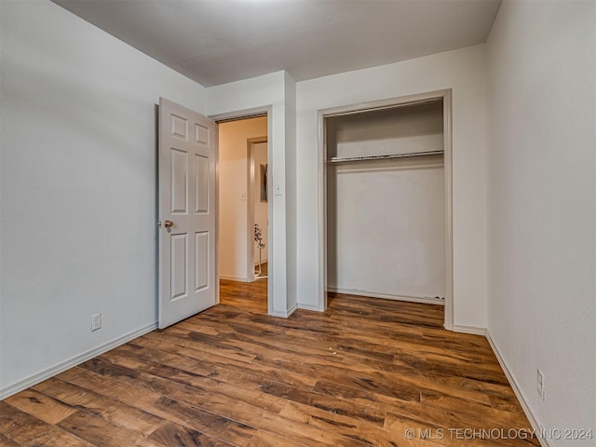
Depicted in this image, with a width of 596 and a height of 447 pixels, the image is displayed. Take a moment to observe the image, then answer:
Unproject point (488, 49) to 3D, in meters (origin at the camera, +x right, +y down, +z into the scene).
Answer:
(1.55, -1.41, 2.22)

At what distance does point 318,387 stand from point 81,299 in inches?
69.7

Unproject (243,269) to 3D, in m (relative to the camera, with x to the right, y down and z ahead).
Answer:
(-0.84, 0.71, 4.21)

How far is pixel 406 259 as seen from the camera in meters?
3.30

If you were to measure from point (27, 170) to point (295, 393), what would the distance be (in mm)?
2111

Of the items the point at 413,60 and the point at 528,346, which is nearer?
the point at 528,346

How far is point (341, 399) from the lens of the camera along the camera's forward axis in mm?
1544

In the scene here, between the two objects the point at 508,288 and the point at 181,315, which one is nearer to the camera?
the point at 508,288

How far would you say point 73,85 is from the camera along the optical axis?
1.92m

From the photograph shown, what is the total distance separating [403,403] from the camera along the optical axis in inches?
58.9

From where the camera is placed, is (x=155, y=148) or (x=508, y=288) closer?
(x=508, y=288)

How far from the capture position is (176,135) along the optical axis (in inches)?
103

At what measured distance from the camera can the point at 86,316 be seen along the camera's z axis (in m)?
2.00

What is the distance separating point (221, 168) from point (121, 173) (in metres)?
2.13

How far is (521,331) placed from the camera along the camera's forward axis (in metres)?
1.51

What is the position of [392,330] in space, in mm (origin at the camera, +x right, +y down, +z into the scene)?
(853, 962, 2467)

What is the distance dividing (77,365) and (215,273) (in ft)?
4.73

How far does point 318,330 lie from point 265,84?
250cm

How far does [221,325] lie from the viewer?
2.60 metres

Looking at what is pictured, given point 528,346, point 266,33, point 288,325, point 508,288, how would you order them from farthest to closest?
1. point 288,325
2. point 266,33
3. point 508,288
4. point 528,346

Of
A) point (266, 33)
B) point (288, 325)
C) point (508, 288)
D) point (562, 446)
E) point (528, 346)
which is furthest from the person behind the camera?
point (288, 325)

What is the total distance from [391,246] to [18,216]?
3335mm

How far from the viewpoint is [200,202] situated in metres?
2.91
